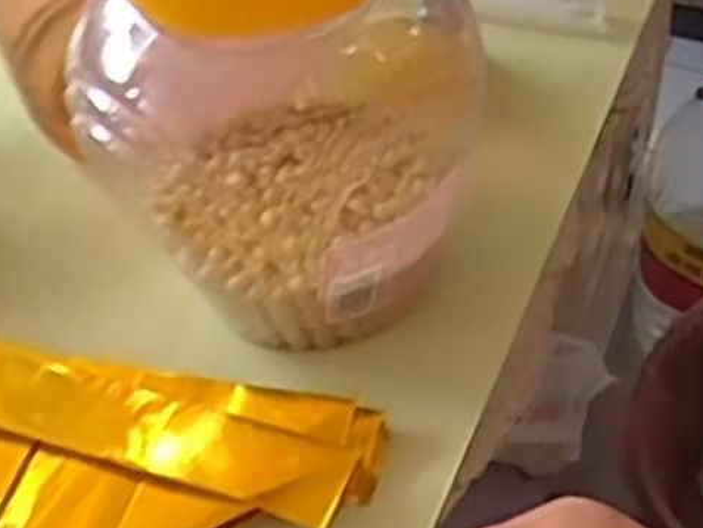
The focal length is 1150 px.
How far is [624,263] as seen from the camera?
1033 millimetres

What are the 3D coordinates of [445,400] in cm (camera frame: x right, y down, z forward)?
(3.9, 5.5, 47.5)

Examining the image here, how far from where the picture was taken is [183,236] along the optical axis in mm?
472

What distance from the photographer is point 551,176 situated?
0.564 meters

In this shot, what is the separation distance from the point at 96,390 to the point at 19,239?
12.6 cm

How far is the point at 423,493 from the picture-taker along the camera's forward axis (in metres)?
0.450

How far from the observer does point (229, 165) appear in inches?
19.41

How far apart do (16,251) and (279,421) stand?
0.590ft

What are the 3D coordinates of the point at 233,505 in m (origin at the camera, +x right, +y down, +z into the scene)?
(-0.040, 0.085, 0.429)

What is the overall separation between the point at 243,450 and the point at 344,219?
9.6 cm

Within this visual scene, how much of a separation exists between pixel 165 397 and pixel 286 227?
0.262ft

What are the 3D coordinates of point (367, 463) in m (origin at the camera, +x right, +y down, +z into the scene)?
(0.007, 0.076, 0.453)

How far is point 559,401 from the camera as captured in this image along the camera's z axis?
2.709 feet

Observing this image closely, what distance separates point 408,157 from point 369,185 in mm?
28

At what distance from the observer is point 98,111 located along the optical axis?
1.326 feet

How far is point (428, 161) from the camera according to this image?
1.648ft

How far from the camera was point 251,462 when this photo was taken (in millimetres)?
441
